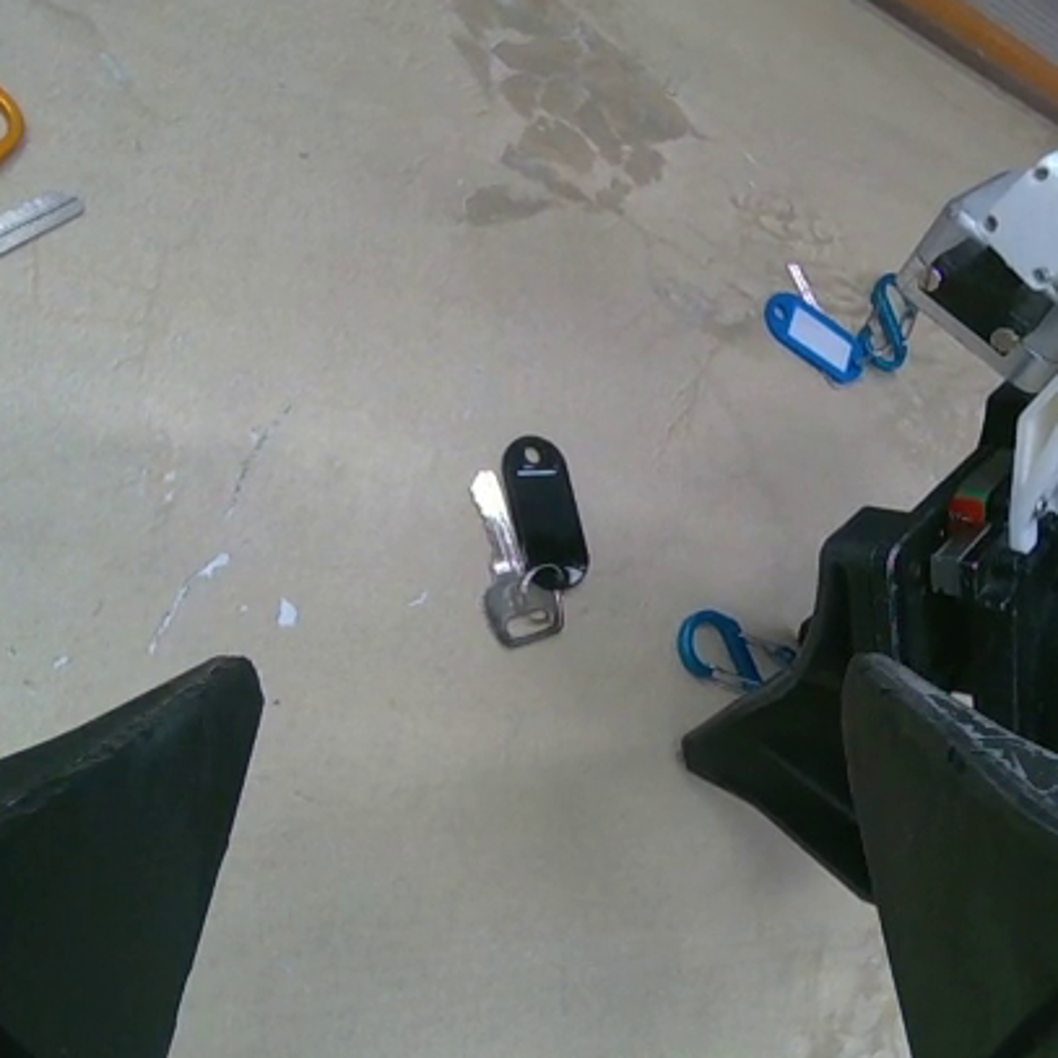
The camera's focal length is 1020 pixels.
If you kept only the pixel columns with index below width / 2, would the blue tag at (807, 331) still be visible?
no
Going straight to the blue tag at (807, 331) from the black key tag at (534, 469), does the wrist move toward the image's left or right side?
right
